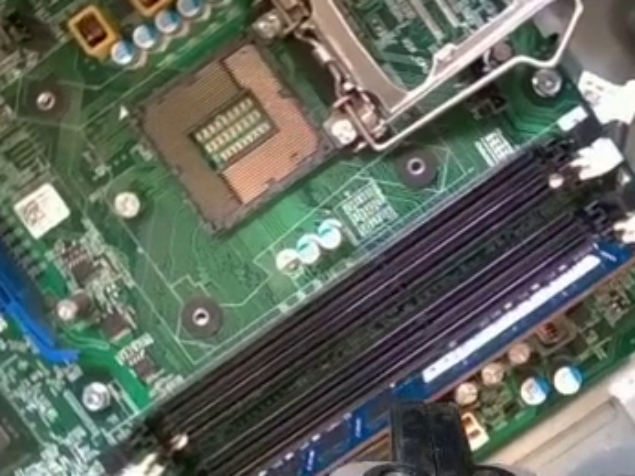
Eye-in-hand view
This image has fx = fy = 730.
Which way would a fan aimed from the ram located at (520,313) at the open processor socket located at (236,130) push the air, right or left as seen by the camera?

Left.

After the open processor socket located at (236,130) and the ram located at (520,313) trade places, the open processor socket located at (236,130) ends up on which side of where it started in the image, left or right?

Right.

